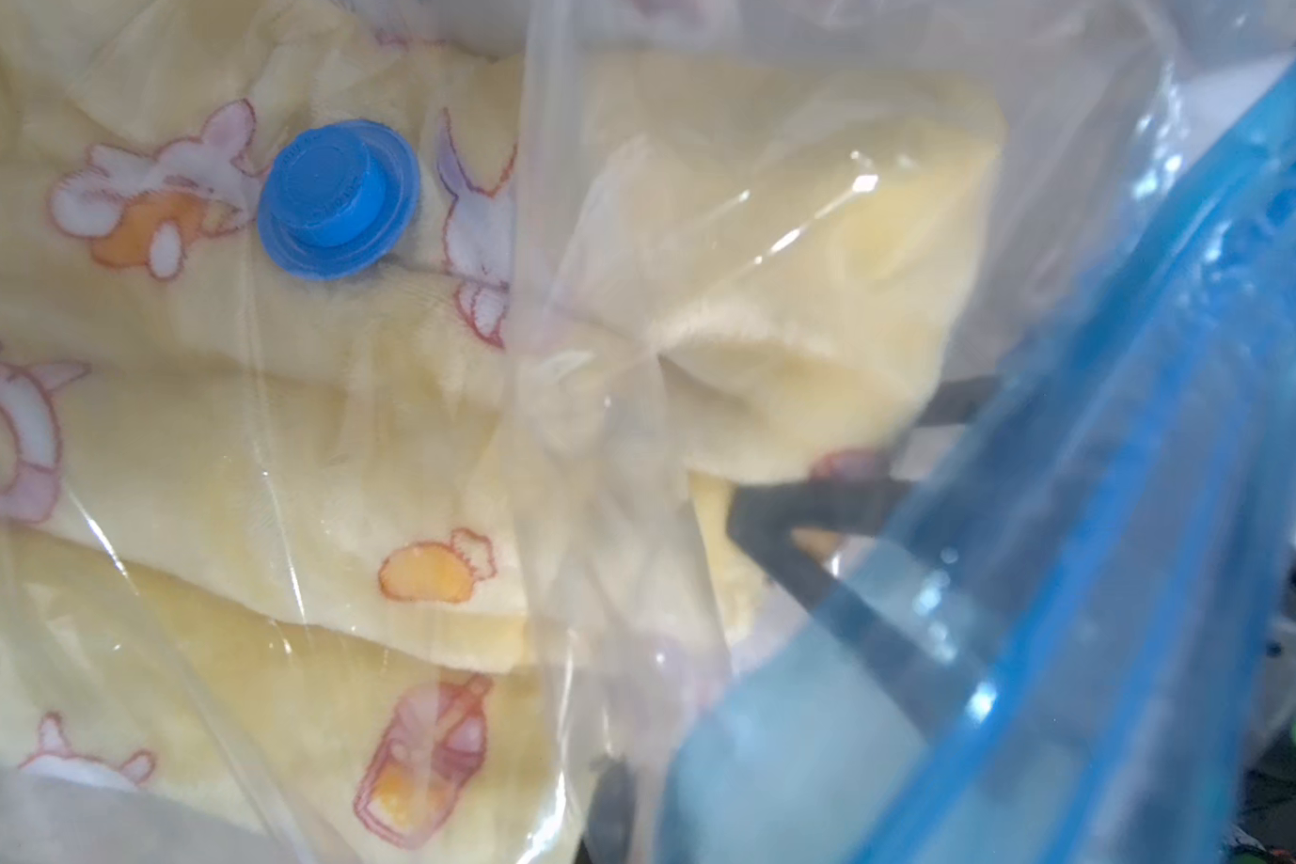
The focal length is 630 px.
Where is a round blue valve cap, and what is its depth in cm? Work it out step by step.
Pixel: (340, 191)
Edge pixels: (322, 279), (356, 120)
Apparent size = √((356 − 322)² + (279 − 120)²) = 163 px
Real size ≈ 4.9 cm
Depth = focal length × real size ÷ apparent size = 630 × 4.9 ÷ 163 = 18.9 cm
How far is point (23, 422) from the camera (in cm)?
18.0
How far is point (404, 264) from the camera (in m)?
0.201
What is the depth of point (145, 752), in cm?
20.2
